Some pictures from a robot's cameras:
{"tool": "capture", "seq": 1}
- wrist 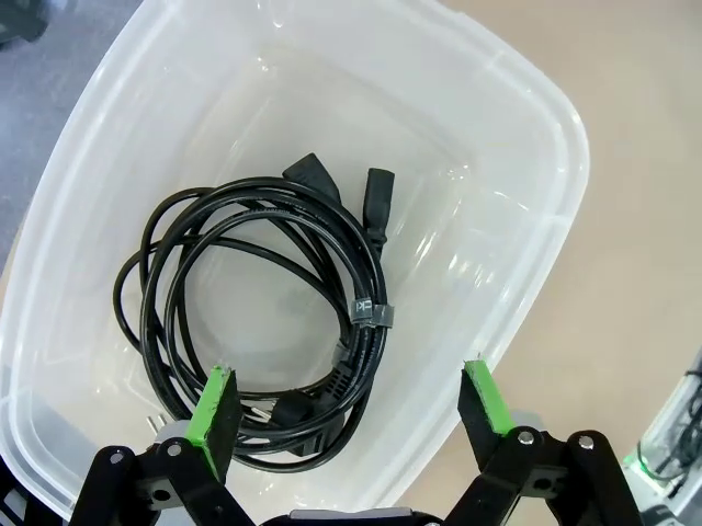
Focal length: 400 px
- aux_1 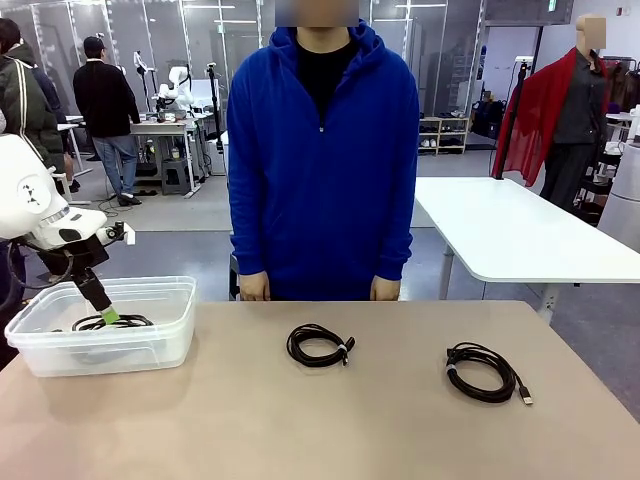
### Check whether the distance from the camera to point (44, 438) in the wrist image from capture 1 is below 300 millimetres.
yes

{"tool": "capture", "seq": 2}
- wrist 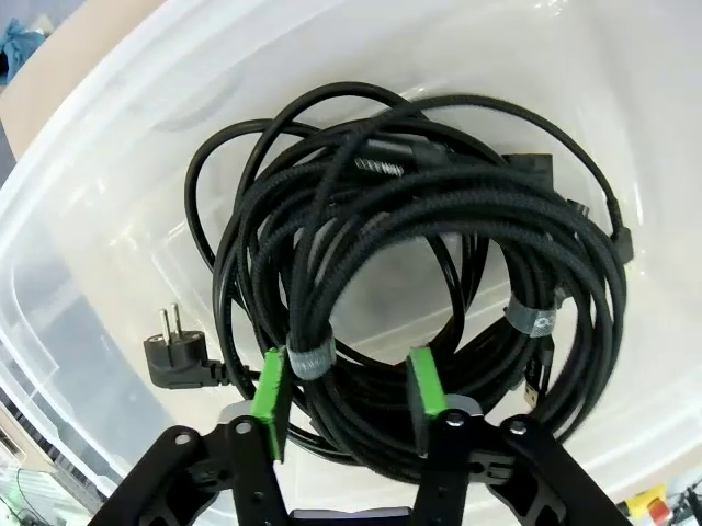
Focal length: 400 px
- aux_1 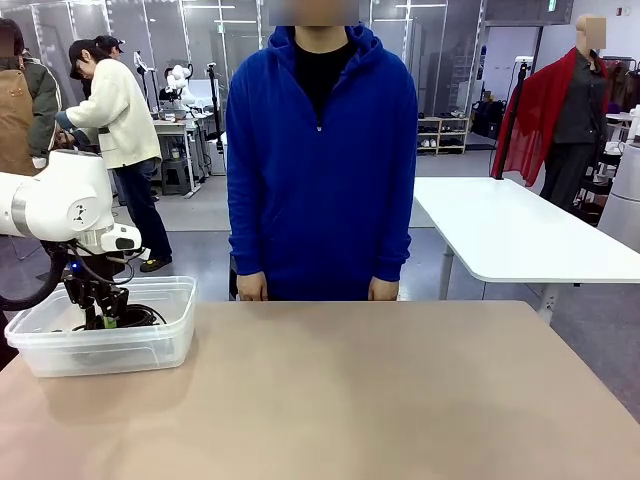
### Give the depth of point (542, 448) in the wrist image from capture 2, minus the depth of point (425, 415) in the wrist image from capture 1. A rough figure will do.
-86 millimetres

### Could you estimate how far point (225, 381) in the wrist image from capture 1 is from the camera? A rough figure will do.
127 millimetres

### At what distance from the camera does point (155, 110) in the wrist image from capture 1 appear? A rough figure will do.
180 millimetres

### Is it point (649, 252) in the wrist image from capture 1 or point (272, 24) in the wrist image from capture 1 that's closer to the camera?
point (272, 24) in the wrist image from capture 1

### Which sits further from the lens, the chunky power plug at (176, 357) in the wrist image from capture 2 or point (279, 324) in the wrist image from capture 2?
the chunky power plug at (176, 357) in the wrist image from capture 2

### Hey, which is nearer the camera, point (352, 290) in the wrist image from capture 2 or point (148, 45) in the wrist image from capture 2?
point (148, 45) in the wrist image from capture 2

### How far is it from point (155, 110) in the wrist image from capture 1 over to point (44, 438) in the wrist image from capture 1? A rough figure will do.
213 millimetres

